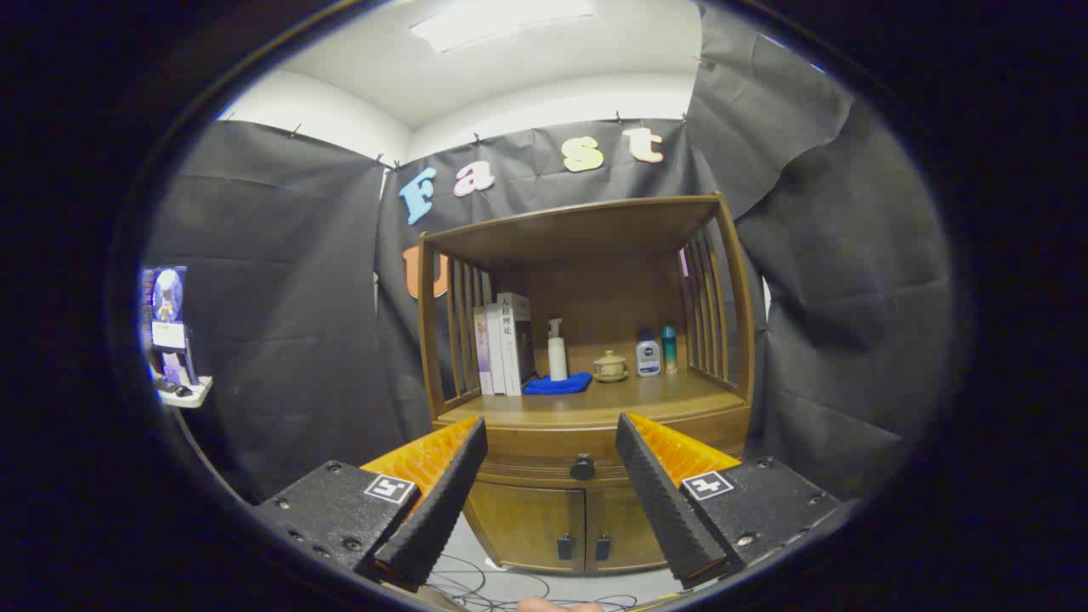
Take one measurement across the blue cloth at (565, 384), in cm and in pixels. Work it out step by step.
Real span ≈ 15.6 cm
Edge pixels: (525, 389), (590, 381)
Span in pixels = √((590 - 525)² + (389 - 381)²) = 65 px
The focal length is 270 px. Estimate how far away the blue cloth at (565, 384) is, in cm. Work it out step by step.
Depth = focal length · real span / span in pixels = 270 · 15.6 / 65 = 64.8 cm
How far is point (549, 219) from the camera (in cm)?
42.9
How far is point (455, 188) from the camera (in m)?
1.189
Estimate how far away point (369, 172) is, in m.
1.058
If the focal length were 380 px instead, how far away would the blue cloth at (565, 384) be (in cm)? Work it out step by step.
Depth = focal length · real span / span in pixels = 380 · 15.6 / 65 = 91.2 cm
